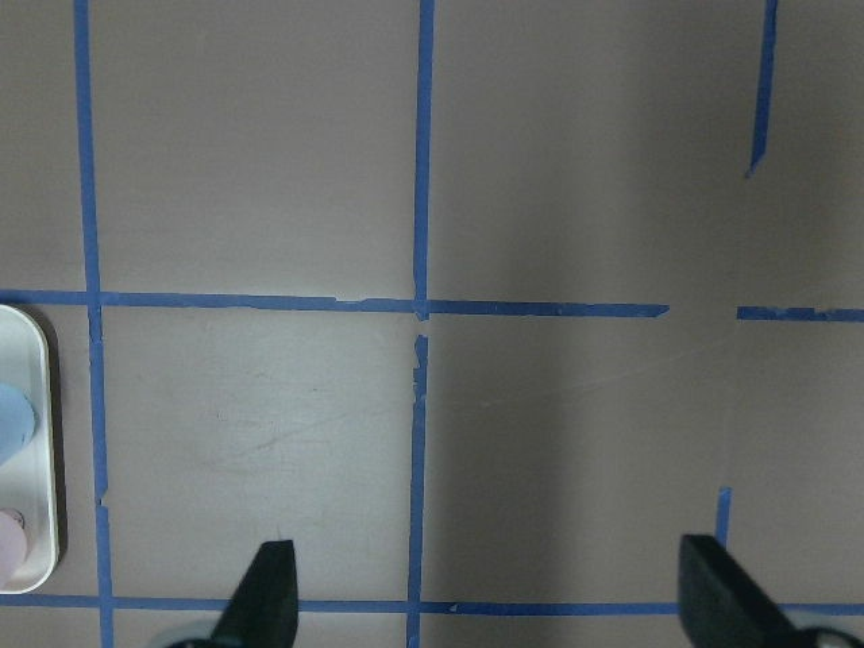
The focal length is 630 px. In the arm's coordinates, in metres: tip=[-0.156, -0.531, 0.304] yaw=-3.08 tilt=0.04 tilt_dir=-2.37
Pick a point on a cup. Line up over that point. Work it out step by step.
Cup: at (16, 411)
Spot straight below the gripper: (442, 367)
Error right in the image ≈ -0.308 m
Error up in the image ≈ -0.021 m
Image right, in the arm's axes = (cos(yaw), sin(yaw)) = (cos(-3.08), sin(-3.08)) = (-0.998, -0.062)
Image up, in the arm's axes = (-sin(yaw), cos(yaw)) = (0.062, -0.998)
Move = error right · image right + error up · image up = -0.308 · (-0.998, -0.062) + (-0.021) · (0.062, -0.998) = (0.306, 0.040) m
Target = tip + move = (-0.156, -0.531) + (0.306, 0.040) = (0.150, -0.491) m
Distance to move = √(0.306² + 0.040²) = 0.309 m
Lined up to begin with (within 0.02 m)? 0.309 ≥ 0.02, so no
